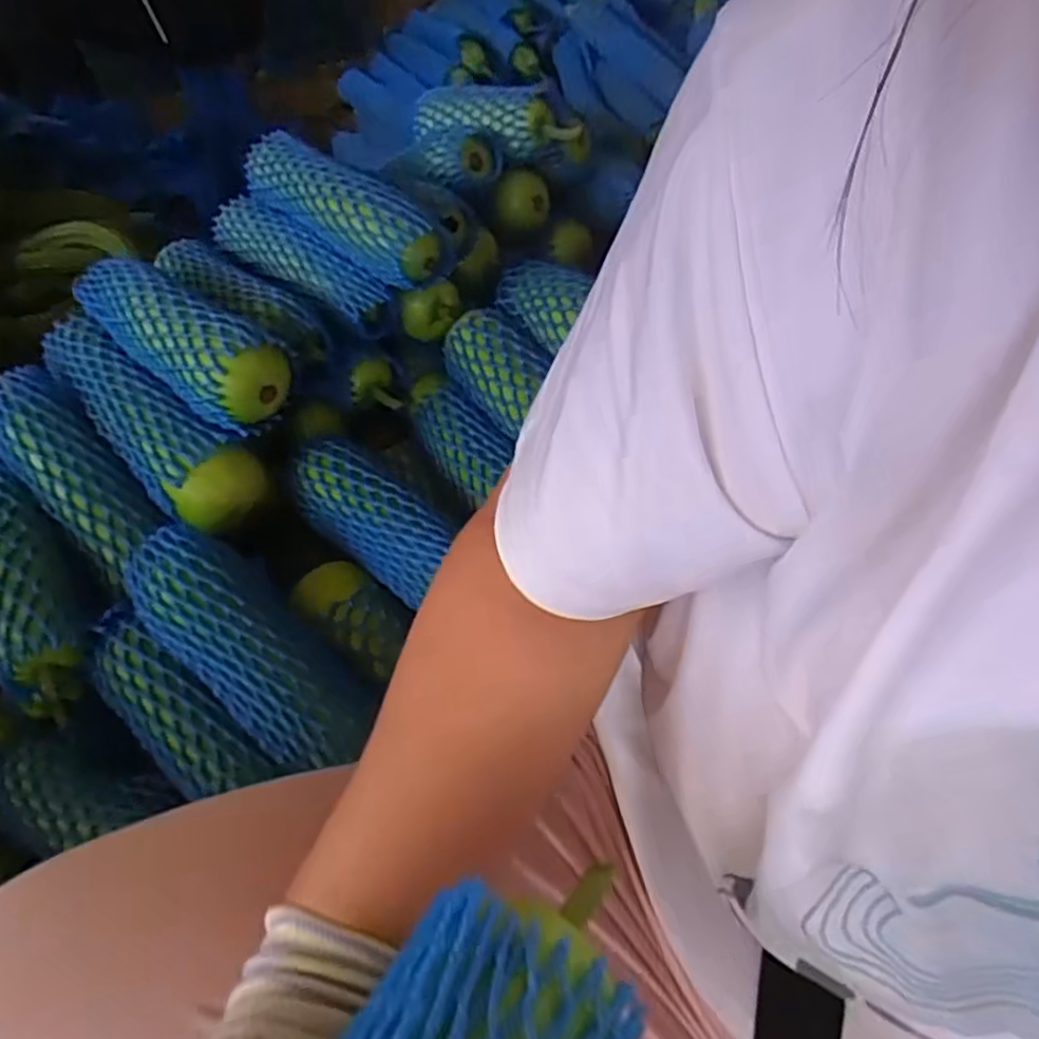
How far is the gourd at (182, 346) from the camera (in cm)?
59.6
